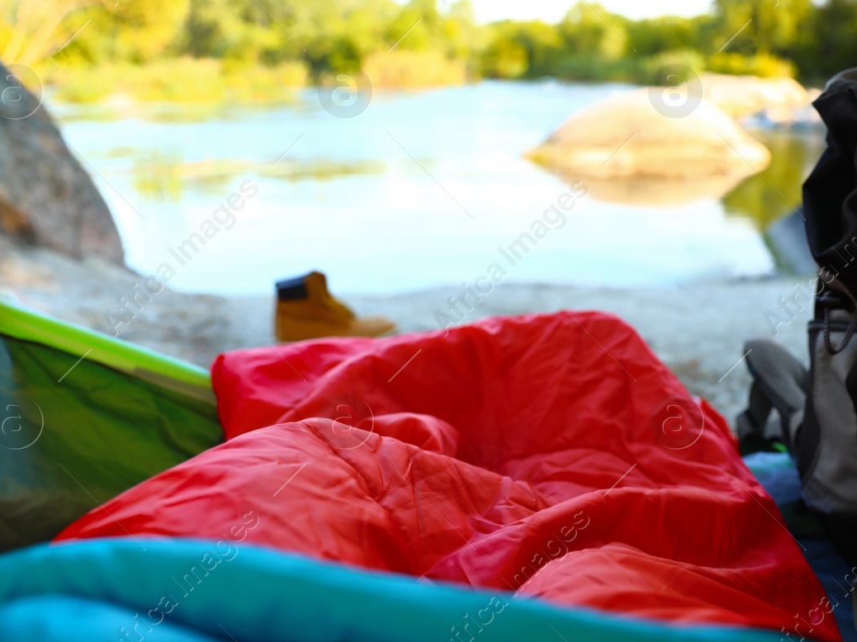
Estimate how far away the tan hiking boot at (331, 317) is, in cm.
212.1
